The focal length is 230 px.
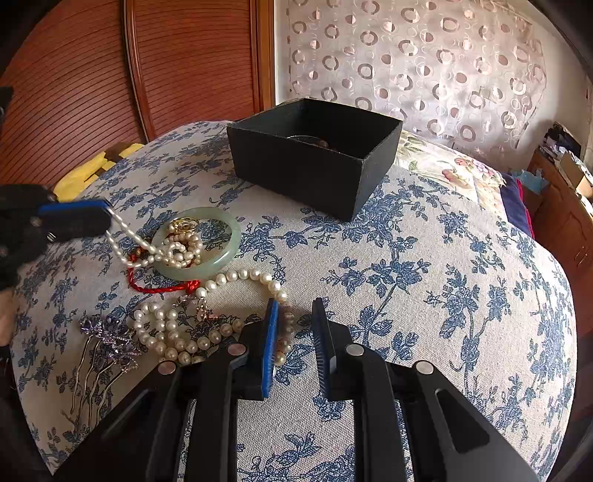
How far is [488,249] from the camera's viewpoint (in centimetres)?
15.7

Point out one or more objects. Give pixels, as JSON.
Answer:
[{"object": "small-pearl strand", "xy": [130, 232]}, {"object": "big pearl necklace", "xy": [215, 337]}, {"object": "jade bangle", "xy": [232, 242]}]

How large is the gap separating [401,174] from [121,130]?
3.084 ft

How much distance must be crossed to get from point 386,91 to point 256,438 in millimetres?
2118

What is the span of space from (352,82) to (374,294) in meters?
2.086

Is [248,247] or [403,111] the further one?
[403,111]

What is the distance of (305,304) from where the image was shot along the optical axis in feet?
0.438

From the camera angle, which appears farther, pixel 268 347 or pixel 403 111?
pixel 403 111

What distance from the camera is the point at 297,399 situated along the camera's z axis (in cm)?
9.8

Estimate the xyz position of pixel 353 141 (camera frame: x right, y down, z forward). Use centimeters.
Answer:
(6.6, -12.3, 23.3)

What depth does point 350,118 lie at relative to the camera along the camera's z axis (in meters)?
0.223

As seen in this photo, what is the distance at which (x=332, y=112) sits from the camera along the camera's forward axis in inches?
9.06

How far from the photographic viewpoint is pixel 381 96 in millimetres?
1510

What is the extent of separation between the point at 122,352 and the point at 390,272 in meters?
0.188

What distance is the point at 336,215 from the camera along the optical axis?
17.7cm

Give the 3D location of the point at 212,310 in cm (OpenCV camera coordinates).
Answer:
(-5.1, 3.7, 13.0)

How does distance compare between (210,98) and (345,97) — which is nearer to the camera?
(210,98)

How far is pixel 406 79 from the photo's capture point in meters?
1.284
